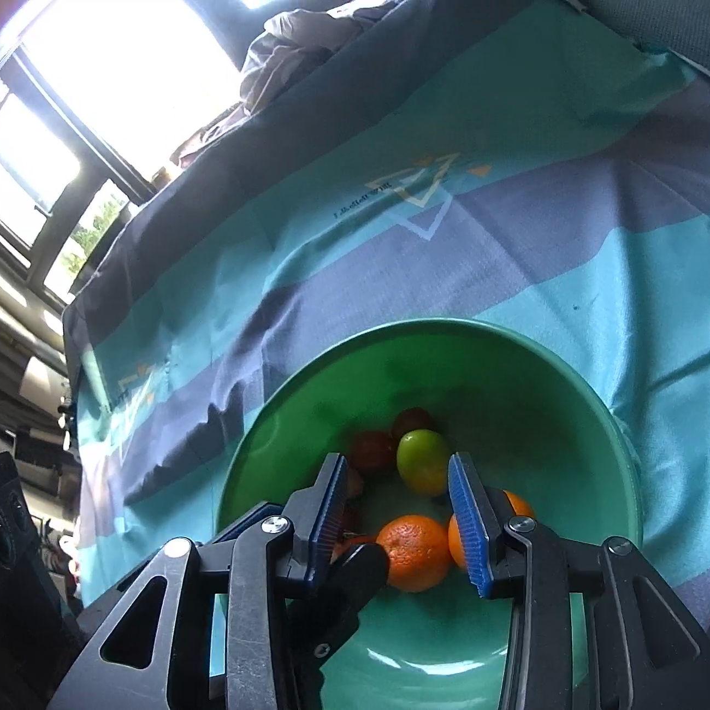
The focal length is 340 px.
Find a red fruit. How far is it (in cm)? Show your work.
Position in the image: (416, 418)
Edge pixels: (391, 428), (432, 417)
Span in the image = √((432 − 391)² + (428 − 417)²) = 42 px
Actual span ≈ 2.6 cm
Depth = focal length × actual span ÷ span in the image = 340 × 2.6 ÷ 42 = 21.0 cm
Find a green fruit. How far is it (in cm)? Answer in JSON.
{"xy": [422, 452], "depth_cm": 17.6}
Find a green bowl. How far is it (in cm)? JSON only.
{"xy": [504, 400], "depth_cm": 17.9}
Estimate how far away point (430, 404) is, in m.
0.213
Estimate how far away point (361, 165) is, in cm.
43.5
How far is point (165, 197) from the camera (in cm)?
43.4
